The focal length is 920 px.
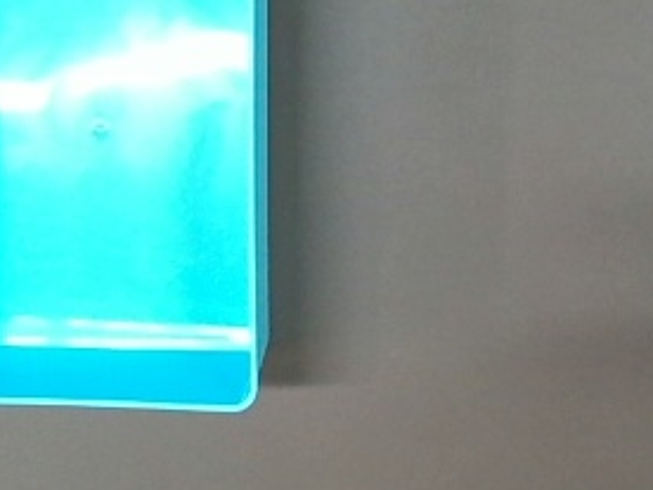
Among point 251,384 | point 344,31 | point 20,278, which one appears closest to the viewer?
point 251,384

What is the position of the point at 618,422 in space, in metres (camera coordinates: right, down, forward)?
(0.207, 0.125, 0.626)

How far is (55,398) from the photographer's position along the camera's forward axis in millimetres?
568

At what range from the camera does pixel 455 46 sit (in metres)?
0.602

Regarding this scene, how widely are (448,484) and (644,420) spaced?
0.147 metres

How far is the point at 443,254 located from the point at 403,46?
0.140 metres

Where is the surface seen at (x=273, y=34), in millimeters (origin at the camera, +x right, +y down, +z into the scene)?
(-33, -136, 613)

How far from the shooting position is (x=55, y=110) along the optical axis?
0.636 m

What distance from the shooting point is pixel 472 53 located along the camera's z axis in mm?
602

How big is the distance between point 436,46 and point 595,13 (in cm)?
10.5

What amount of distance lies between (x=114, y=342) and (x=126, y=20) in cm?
21.7

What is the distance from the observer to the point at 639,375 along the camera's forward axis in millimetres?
619

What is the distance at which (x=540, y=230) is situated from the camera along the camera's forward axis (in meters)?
0.613

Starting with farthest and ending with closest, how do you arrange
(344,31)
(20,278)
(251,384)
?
(20,278), (344,31), (251,384)

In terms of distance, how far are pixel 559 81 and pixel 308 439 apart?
30.0cm

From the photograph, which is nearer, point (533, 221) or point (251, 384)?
point (251, 384)

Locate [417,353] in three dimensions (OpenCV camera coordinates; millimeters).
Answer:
(64, 76, 633)

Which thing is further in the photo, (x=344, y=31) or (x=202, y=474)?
(x=202, y=474)

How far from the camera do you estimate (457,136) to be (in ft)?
2.002

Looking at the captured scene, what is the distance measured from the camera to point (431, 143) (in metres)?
0.612

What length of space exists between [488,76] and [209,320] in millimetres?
252

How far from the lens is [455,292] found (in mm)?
624

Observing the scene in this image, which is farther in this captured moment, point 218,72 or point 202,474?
point 202,474
